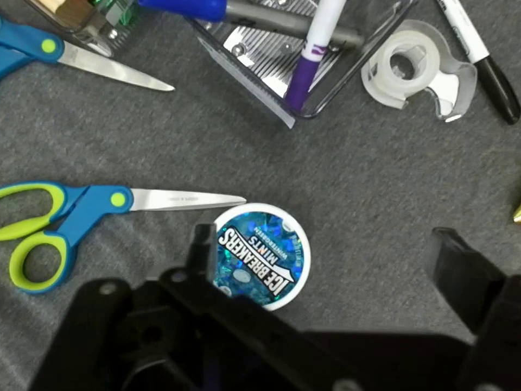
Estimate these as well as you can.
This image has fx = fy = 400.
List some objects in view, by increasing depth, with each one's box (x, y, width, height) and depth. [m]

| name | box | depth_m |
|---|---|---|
| purple white marker | [285, 0, 61, 111] | 0.262 |
| round mint container | [213, 203, 97, 108] | 0.280 |
| clear plastic container | [26, 0, 111, 57] | 0.283 |
| clear plastic container | [188, 0, 230, 128] | 0.289 |
| clear tape dispenser | [361, 20, 116, 102] | 0.295 |

